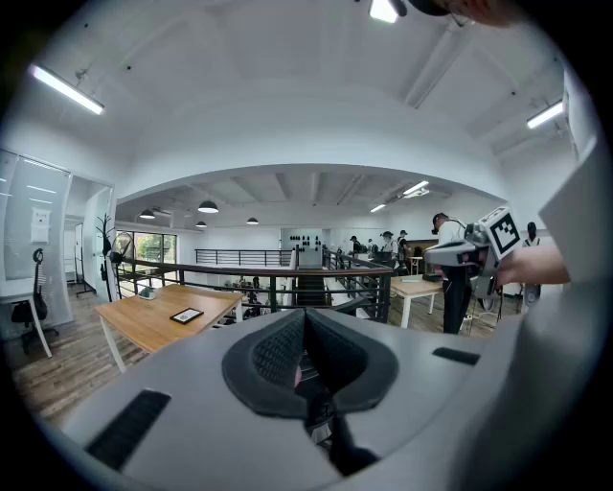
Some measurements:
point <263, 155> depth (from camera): 146.4 cm
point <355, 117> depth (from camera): 141.0 cm
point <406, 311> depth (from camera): 136.8 cm
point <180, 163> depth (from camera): 151.7 cm
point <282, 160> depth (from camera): 145.6 cm
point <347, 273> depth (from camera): 141.5 cm
